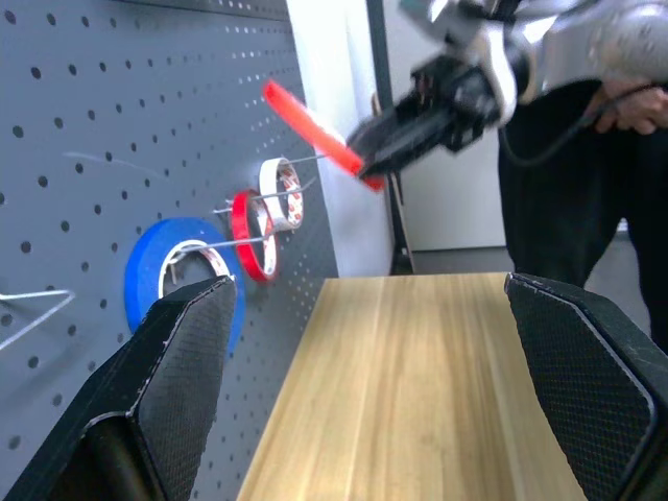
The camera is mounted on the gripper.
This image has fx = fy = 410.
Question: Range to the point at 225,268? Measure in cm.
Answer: It's roughly 34.2 cm from the lens.

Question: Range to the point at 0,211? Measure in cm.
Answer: It's roughly 18.1 cm from the lens.

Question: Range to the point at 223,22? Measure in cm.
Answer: It's roughly 38.8 cm from the lens.

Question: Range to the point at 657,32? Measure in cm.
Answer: It's roughly 27.2 cm from the lens.

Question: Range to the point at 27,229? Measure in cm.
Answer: It's roughly 19.2 cm from the lens.

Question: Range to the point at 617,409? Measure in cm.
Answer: It's roughly 6.3 cm from the lens.

